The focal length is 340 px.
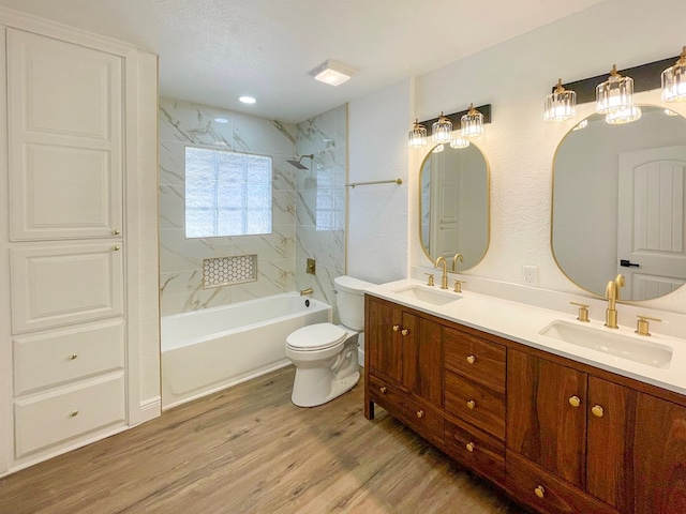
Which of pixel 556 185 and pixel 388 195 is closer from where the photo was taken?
pixel 556 185

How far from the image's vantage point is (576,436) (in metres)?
1.28

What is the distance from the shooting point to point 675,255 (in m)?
1.45

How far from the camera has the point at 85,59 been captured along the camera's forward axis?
186cm

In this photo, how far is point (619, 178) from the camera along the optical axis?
1.57 m

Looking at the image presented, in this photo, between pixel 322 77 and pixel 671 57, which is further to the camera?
pixel 322 77

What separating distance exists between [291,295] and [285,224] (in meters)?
0.79

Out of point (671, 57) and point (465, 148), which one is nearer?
point (671, 57)

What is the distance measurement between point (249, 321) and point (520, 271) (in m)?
2.59

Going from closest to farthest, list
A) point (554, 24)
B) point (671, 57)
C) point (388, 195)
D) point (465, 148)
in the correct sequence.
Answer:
1. point (671, 57)
2. point (554, 24)
3. point (465, 148)
4. point (388, 195)

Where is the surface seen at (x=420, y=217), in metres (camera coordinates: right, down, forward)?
(0.57, -0.29, 2.48)

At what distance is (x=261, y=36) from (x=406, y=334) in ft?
6.09

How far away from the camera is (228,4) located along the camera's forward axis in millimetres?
1603

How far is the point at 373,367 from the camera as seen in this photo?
2.20 metres

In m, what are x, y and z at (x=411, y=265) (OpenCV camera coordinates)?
(0.51, 0.06, 2.56)

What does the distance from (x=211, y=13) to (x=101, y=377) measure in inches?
83.0

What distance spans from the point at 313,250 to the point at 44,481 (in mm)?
2522

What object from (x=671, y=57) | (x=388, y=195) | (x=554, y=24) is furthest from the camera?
(x=388, y=195)

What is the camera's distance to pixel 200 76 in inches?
96.0

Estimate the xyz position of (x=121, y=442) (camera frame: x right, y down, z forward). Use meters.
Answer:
(-1.32, 1.11, 2.02)

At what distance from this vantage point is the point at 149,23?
176 centimetres

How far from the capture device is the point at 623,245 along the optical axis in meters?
1.58

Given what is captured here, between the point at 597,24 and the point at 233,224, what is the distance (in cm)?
304
